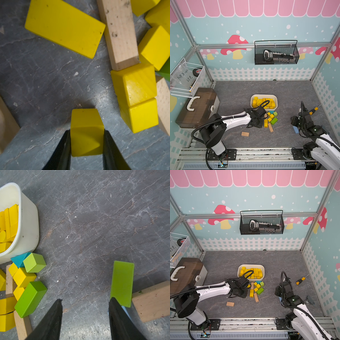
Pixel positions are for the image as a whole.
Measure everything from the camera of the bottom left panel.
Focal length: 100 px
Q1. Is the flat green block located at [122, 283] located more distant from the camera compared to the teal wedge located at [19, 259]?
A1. No.

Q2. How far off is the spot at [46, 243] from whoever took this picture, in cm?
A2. Approximately 23.8 cm.

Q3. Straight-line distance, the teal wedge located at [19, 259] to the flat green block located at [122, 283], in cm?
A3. Approximately 22.4 cm.

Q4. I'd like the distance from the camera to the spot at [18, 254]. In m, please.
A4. Approximately 0.215 m.

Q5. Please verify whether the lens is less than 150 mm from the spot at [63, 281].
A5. No.

